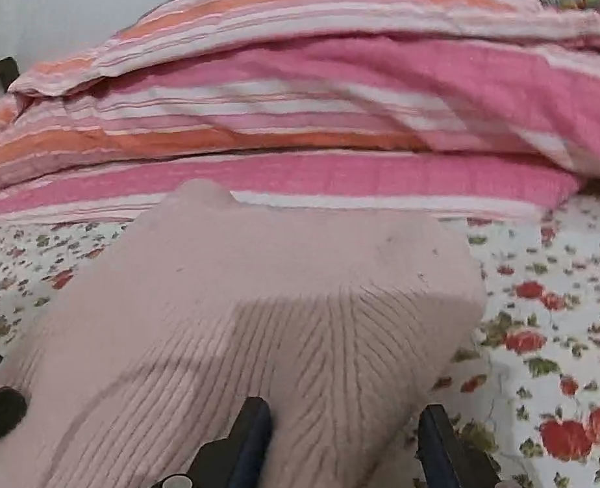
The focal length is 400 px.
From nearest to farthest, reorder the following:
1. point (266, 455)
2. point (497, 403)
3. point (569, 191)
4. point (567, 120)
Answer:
point (266, 455) < point (497, 403) < point (567, 120) < point (569, 191)

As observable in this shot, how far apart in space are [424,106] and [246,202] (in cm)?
17.2

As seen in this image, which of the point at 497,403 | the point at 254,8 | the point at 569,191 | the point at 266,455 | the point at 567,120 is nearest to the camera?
the point at 266,455

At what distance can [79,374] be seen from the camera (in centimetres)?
14.4

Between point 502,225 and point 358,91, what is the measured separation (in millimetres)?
164

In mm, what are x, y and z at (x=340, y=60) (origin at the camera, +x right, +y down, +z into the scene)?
(31, -162, 325)

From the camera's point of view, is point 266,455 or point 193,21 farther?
point 193,21

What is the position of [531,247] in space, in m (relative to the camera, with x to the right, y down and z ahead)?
(0.157, -0.003, 0.241)

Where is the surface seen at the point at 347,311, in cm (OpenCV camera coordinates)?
(1.8, 2.5, 14.7)

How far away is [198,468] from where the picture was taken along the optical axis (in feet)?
0.26

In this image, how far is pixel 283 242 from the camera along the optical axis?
0.21 meters

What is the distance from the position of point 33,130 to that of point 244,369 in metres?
0.60

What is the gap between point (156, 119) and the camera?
1.369 feet

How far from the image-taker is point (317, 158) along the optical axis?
0.37 meters

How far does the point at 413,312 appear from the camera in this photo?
14.4 centimetres

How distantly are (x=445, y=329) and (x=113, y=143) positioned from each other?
459 mm

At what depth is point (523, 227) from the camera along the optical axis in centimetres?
26.4

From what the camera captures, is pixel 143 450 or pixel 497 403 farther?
pixel 497 403

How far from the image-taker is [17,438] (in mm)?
118

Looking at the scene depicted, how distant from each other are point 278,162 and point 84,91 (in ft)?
1.03

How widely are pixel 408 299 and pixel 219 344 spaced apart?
0.244ft

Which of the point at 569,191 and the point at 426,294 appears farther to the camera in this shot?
the point at 569,191

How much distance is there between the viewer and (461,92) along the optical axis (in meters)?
0.29
